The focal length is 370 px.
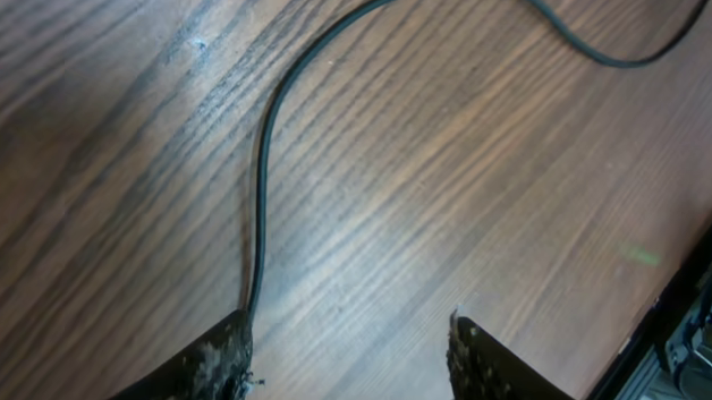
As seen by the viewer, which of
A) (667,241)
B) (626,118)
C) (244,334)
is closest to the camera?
(244,334)

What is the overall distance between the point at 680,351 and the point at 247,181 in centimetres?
48.7

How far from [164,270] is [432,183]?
141 mm

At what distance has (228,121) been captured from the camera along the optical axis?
0.150 metres

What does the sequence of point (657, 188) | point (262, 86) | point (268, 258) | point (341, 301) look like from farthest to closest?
point (657, 188) → point (341, 301) → point (268, 258) → point (262, 86)

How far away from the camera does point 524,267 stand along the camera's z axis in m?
0.273

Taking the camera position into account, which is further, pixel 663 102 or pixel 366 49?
pixel 663 102

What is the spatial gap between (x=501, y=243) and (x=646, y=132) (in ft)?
0.591

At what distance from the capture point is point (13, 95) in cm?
11.7

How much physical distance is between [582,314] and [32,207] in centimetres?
39.5

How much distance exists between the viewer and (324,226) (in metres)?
0.183

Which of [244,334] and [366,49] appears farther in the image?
[366,49]

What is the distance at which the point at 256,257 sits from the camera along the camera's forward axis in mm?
168

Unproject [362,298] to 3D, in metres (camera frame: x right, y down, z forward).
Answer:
(0.003, 0.055, 0.206)

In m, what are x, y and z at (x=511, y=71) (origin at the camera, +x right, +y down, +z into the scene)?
(0.092, -0.076, 0.218)

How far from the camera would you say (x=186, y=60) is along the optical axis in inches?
5.41

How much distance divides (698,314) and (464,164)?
0.374 metres

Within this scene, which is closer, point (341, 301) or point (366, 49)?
point (366, 49)

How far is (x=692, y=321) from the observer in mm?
387

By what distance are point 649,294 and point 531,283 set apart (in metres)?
0.221

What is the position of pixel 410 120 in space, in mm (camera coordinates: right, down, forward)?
(29, -41, 192)

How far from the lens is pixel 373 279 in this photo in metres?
0.207

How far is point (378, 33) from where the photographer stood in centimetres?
17.1
